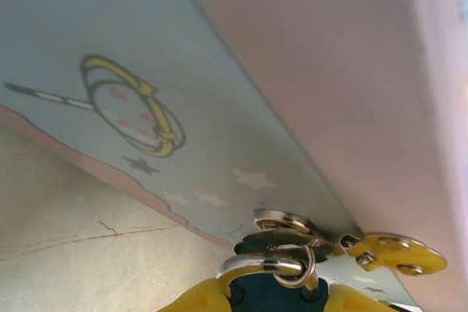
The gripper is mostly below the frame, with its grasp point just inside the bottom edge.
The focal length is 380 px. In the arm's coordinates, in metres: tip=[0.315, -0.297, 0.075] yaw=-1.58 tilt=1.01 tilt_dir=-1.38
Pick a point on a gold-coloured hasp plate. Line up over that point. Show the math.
Gold-coloured hasp plate: pixel (397, 254)
Going straight down, the gripper lands at: (280, 308)
Error right in the image ≈ 0.002 m
Error up in the image ≈ 0.022 m
Image right, in the arm's axes = (cos(yaw), sin(yaw)) = (cos(-1.58), sin(-1.58)) = (-0.009, -1.000)
Image up, in the arm's axes = (-sin(yaw), cos(yaw)) = (1.000, -0.009)
Move = error right · image right + error up · image up = 0.002 · (-0.009, -1.000) + 0.022 · (1.000, -0.009) = (0.022, -0.002) m
Goal = tip + move = (0.315, -0.297) + (0.022, -0.002) = (0.337, -0.299) m
Length of the move = √(0.022² + (-0.002)²) = 0.022 m
Lined up already (within 0.02 m)? 0.022 ≥ 0.02, so no
